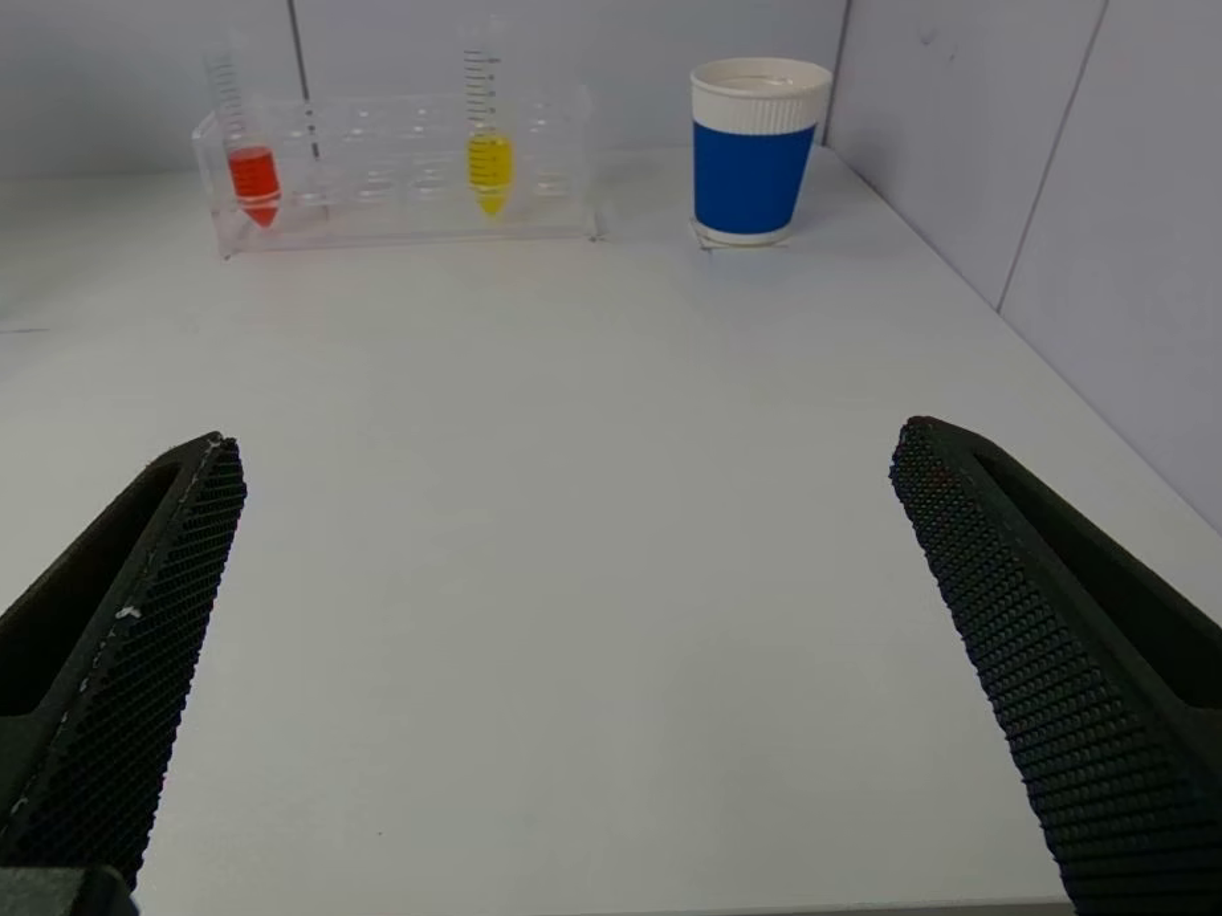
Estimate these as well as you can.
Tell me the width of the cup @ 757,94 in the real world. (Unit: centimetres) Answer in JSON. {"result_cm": 6.3}
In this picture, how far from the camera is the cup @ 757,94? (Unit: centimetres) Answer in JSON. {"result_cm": 45.8}
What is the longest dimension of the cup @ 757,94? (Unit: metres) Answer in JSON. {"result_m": 0.109}
